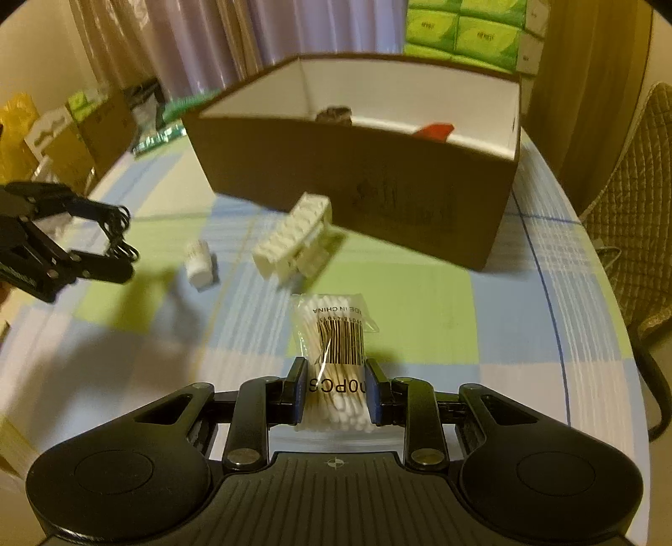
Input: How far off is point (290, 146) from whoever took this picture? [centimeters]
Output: 24.7 centimeters
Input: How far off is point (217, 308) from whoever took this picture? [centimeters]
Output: 26.8 centimeters
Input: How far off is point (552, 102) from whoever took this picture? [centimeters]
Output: 51.2 centimeters
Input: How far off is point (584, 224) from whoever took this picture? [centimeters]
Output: 66.9 centimeters
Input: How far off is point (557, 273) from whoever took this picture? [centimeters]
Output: 24.4 centimeters
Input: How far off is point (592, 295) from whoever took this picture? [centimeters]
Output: 22.3 centimeters
